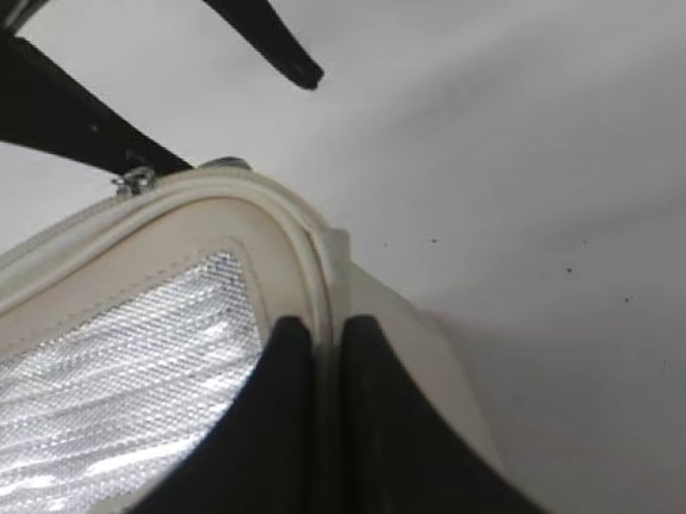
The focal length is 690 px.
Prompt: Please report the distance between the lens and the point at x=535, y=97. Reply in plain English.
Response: Along the camera's viewing axis, the point at x=535, y=97 is 28.0 cm out.

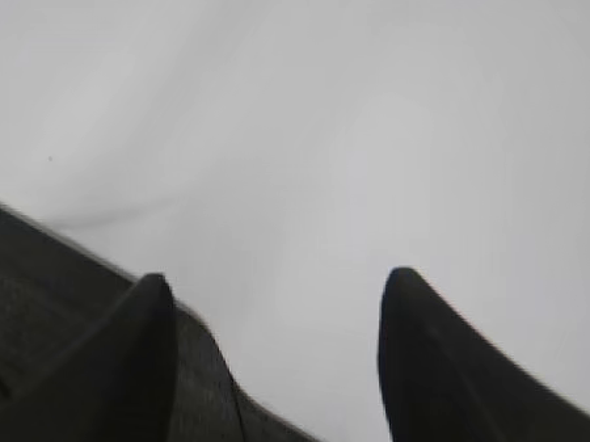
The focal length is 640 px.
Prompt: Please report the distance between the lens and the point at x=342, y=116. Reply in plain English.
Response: Along the camera's viewing axis, the point at x=342, y=116 is 38.8 cm out.

